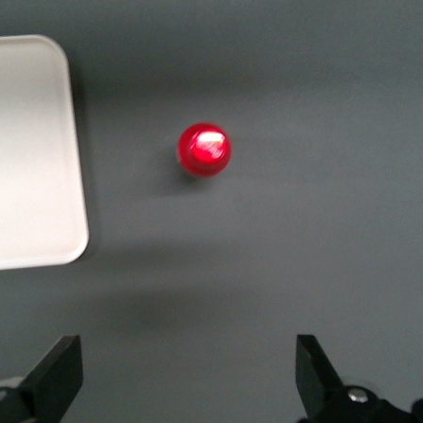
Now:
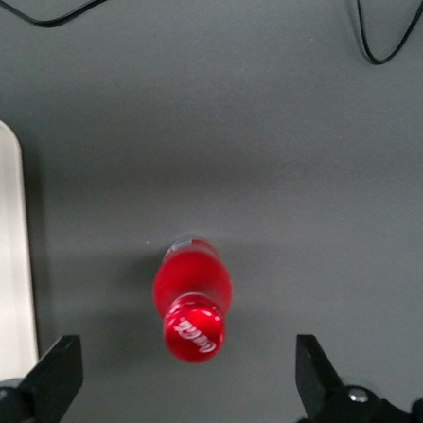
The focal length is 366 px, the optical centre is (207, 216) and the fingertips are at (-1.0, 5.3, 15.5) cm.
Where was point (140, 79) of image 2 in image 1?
[158, 6]
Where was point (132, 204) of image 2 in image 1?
[155, 111]
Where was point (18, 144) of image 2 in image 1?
[66, 59]
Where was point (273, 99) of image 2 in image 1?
[263, 22]
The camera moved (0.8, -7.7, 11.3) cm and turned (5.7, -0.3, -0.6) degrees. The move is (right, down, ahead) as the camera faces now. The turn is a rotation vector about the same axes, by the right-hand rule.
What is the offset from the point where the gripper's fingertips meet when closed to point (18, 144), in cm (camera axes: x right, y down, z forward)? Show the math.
Match in image 1: (66, 59)
Lens distortion: small
Without the rotation = (66, 59) rotated by (-5.7, 0.3, 0.6) degrees = (75, 99)
Disparity in x = 75 - 18 = 57 px
Pixels from centre = 75 - 207 = -132 px
Depth = (focal length × move right - pixels from centre × move ahead) / disparity = (366 × 0.8 - (-132) × 11.3) / 57 = (292.8 - (-1491.6)) / 57 = 1784.4 / 57 = 31.3 cm
Right of the camera ≈ -16.4 cm
Down from the camera ≈ -6.2 cm
Offset = (right, down, depth) - fingertips = (-16.4, -6.2, 31.3) - (-1.0, 5.3, 15.5) = (-15.4, -11.5, 15.8) cm
Would closing now pinch that exact spot? no
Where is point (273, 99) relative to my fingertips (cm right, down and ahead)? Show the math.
Match in image 1: (263, 22)
Lens distortion: small, but the parallax is too slight for a reliable depth
Estimated depth ≈ 34.2 cm
Right of the camera = (x - centre x) × depth / focal length = (273 - 207) × 34.2 / 366 = 6.2 cm
Down from the camera = (y - centre y) × depth / focal length = (99 - 216) × 34.2 / 366 = -10.9 cm
Offset = (right, down, depth) - fingertips = (6.2, -10.9, 34.2) - (-1.0, 5.3, 15.5) = (7.2, -16.2, 18.7) cm
Would closing now pinch that exact spot? no
